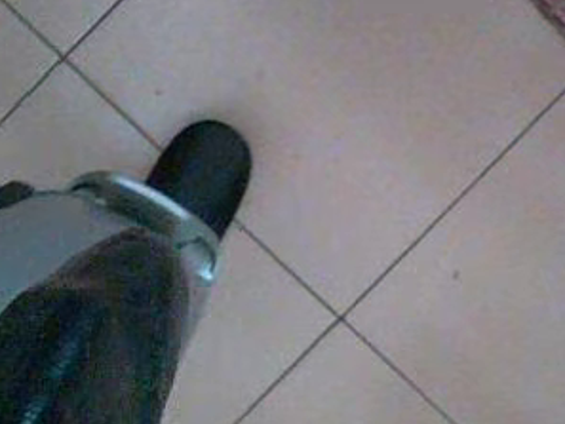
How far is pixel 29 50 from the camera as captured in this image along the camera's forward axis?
1.959 feet

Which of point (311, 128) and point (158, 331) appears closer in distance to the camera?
point (158, 331)

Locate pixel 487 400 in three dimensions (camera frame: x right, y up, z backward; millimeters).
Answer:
(179, -164, -658)

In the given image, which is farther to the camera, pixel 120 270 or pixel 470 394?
pixel 470 394

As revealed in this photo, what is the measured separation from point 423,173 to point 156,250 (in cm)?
54.2

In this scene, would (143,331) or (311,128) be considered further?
(311,128)

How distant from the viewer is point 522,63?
0.614m

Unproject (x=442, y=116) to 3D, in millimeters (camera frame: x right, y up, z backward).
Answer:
(130, 77, -617)

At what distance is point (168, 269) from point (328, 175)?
0.527m

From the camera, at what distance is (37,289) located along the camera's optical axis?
0.080 m

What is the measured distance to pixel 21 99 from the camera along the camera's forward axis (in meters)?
0.603

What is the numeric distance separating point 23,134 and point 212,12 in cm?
16.9

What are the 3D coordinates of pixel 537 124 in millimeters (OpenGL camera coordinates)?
(211, 73, -622)

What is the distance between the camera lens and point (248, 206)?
0.624 metres

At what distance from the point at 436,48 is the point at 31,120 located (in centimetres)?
31.6

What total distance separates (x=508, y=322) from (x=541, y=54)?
0.745 feet

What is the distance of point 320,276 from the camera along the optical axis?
636 millimetres

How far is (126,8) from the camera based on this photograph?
595mm

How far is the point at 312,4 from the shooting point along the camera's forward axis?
1.962 feet

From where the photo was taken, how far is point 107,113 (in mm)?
607

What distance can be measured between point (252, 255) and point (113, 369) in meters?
0.552
